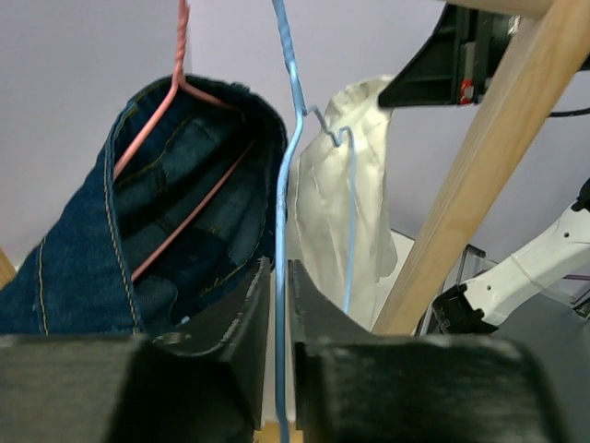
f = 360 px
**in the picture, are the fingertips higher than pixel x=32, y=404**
Yes.

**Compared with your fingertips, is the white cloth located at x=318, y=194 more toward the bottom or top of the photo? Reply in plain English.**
The white cloth located at x=318, y=194 is nearer the top of the photo than the fingertips.

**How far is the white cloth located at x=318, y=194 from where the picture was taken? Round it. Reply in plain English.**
About 39 cm.

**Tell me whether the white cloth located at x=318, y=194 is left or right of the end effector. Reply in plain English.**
That's right.

